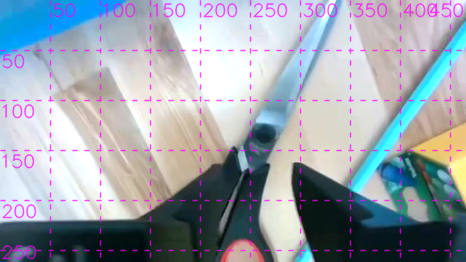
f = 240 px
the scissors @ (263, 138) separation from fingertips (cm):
2.8
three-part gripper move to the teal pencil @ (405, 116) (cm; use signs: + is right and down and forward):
(8.1, -2.1, 2.4)
